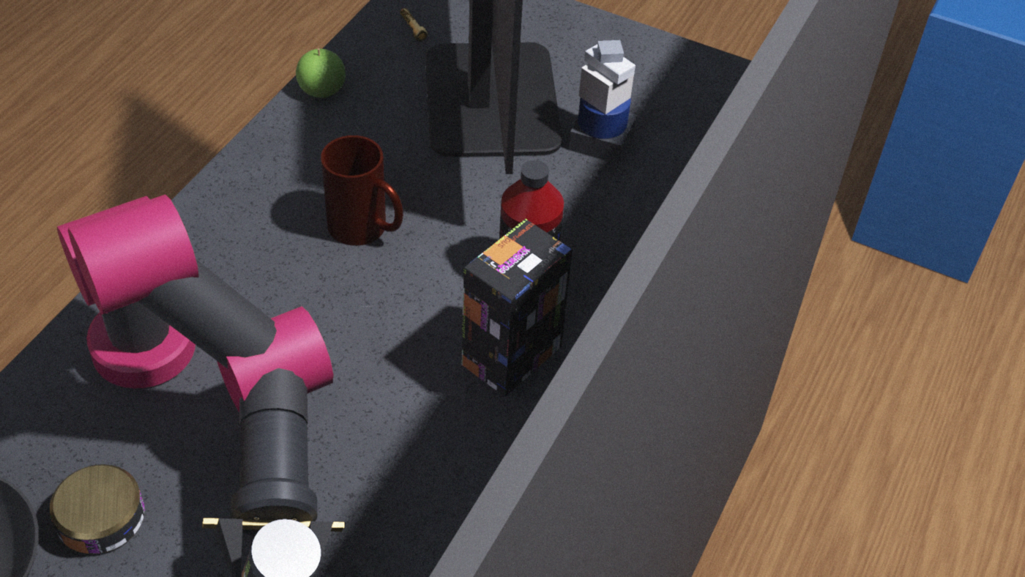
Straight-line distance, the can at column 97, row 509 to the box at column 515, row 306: 0.4 meters.
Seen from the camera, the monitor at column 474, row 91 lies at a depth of 1.7 meters.
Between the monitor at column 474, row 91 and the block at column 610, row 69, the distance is 0.2 meters.
